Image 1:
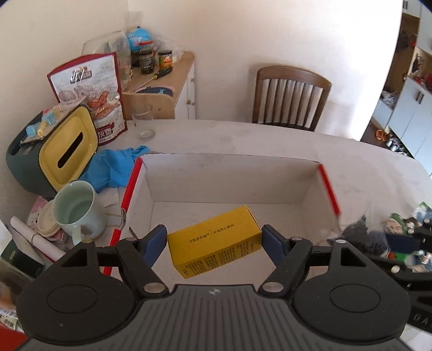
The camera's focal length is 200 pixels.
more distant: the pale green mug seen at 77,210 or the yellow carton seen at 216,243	The pale green mug.
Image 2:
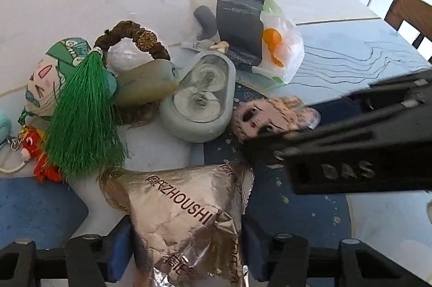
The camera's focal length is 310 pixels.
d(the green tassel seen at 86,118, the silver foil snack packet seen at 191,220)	4 in.
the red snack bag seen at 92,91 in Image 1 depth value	14 in.
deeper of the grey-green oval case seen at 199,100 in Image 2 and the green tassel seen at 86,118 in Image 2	The grey-green oval case.
